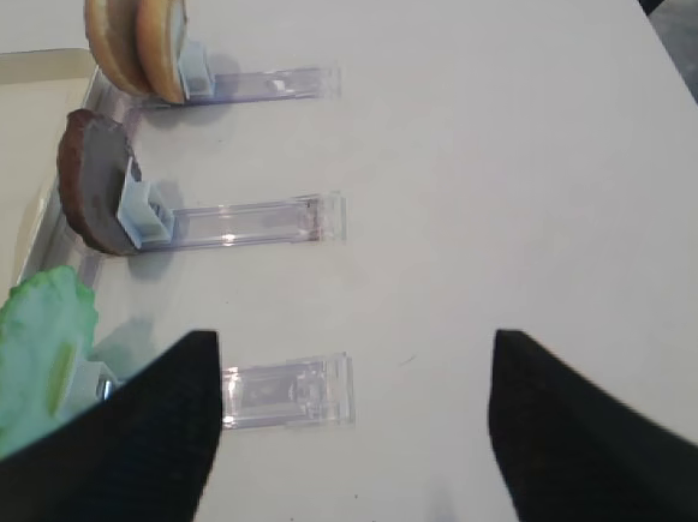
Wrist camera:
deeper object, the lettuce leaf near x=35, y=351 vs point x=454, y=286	point x=454, y=286
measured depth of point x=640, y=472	6.9 cm
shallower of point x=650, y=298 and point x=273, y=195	point x=650, y=298
